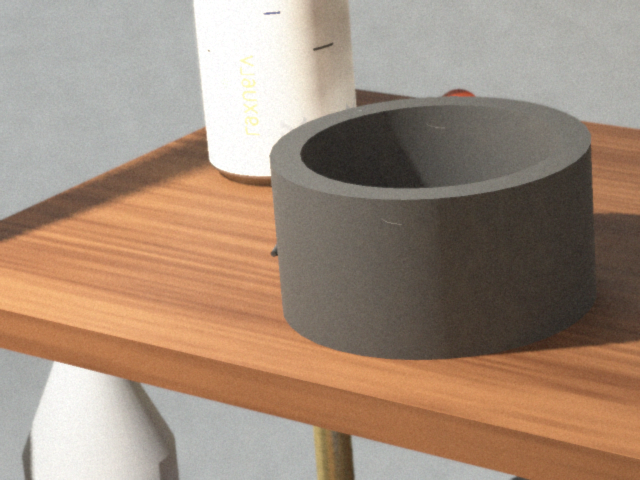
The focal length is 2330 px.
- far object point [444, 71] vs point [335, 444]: point [444, 71]
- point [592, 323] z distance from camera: 67 cm
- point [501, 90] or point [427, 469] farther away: point [501, 90]
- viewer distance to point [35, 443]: 90 cm
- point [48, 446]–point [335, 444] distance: 13 cm
